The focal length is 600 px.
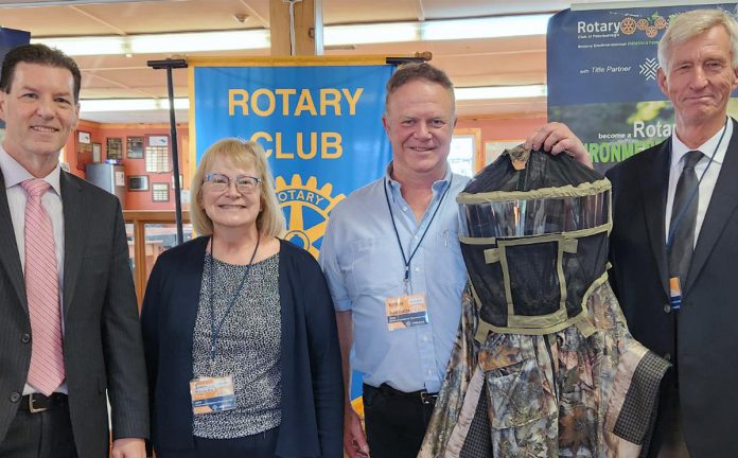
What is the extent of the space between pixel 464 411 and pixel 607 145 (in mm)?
1960

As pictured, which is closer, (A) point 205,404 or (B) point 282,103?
(A) point 205,404

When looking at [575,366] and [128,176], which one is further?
[128,176]

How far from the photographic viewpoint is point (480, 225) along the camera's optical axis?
1.60 meters

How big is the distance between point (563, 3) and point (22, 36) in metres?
3.98

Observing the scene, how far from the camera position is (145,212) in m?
3.69

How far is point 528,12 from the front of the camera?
5152mm

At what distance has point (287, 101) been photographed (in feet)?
10.7

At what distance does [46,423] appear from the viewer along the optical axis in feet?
5.28

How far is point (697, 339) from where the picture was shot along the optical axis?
1.62 meters

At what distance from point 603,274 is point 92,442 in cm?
150

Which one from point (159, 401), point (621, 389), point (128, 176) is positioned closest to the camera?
point (621, 389)

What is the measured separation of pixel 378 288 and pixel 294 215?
146cm

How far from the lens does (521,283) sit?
1569 mm

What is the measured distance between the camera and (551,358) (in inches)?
61.1

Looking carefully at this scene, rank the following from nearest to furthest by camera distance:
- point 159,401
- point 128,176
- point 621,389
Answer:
1. point 621,389
2. point 159,401
3. point 128,176

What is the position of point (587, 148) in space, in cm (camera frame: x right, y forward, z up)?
(112, 308, 41)

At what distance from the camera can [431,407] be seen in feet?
5.87

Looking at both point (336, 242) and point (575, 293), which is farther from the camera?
point (336, 242)

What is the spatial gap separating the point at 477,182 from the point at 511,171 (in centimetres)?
10

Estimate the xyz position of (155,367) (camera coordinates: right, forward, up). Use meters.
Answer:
(-0.68, 1.90, -0.44)

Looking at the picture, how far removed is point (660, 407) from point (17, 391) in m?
1.69

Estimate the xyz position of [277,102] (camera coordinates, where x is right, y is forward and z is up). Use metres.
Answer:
(-0.50, 3.25, 0.69)
